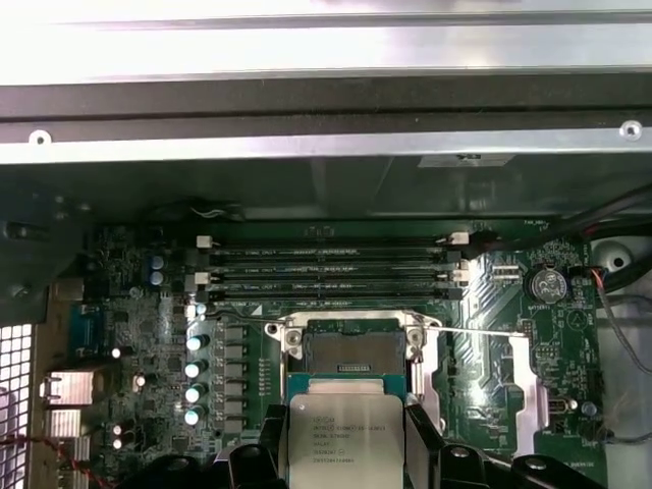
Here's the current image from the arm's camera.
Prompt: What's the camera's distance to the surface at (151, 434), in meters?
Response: around 0.231 m

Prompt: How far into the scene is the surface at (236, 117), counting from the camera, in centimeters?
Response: around 9.4 cm

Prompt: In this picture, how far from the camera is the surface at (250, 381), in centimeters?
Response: around 23.4 cm

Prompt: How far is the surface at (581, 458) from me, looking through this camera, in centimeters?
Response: around 22.8 cm

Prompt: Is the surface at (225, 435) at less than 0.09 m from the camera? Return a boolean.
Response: false

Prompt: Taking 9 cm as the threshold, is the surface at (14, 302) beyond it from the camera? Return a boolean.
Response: true

